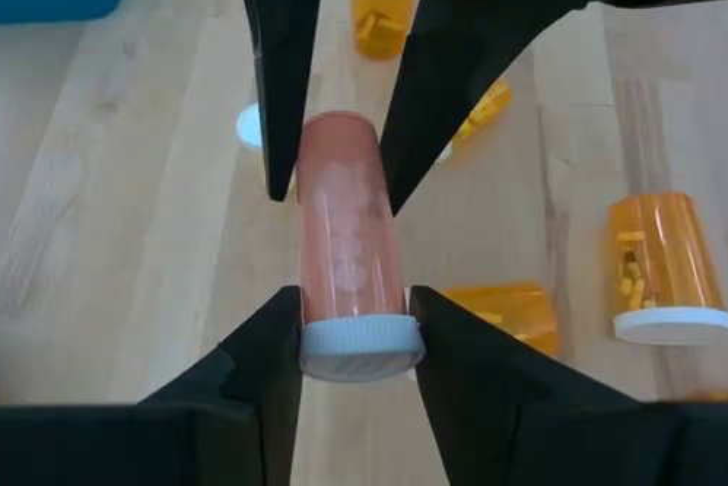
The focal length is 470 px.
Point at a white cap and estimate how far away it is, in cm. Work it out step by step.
Pixel: (362, 348)
Endpoints: (300, 352), (423, 345)
Span in pixels = √((423 - 300)² + (352 - 345)²) = 123 px
Actual span ≈ 2.3 cm
Depth = focal length · actual span / span in pixels = 470 · 2.3 / 123 = 8.8 cm
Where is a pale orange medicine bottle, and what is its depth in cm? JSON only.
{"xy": [673, 313], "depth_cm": 20.2}
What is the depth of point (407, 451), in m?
0.230
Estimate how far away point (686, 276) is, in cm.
21.3
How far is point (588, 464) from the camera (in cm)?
4.7
